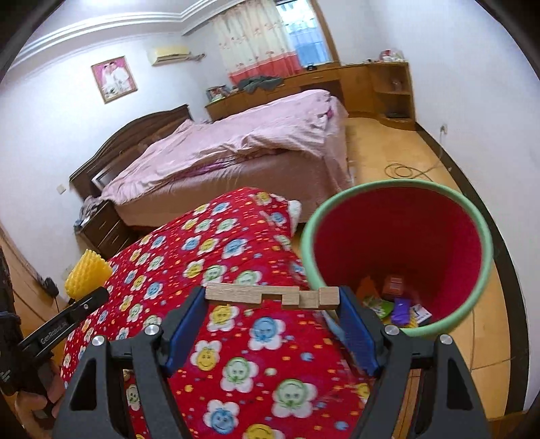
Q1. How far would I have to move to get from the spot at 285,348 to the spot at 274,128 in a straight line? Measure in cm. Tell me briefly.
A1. roughly 83.3 centimetres

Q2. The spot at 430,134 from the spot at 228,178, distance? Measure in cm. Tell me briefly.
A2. About 179.3 centimetres, straight-line.

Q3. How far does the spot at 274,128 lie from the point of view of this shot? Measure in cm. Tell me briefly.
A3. About 79.6 centimetres from the camera.

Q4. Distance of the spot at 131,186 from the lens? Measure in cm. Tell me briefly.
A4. Around 143.2 centimetres.

